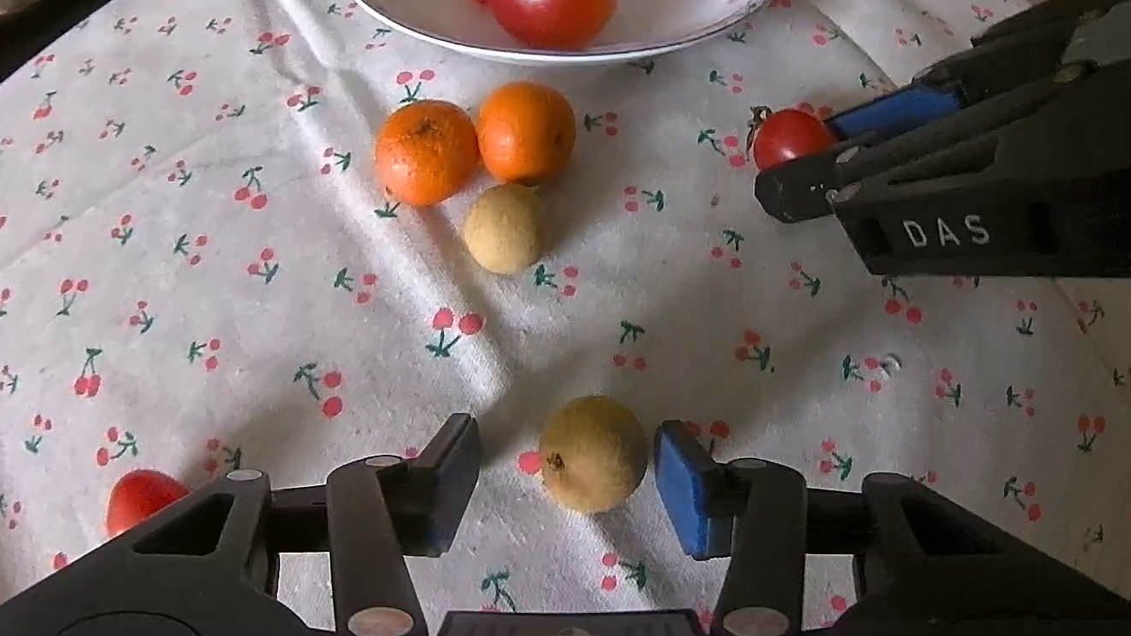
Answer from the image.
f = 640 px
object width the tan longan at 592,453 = 0.026 metres
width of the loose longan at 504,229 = 0.023 metres
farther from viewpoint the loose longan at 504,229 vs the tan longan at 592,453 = the loose longan
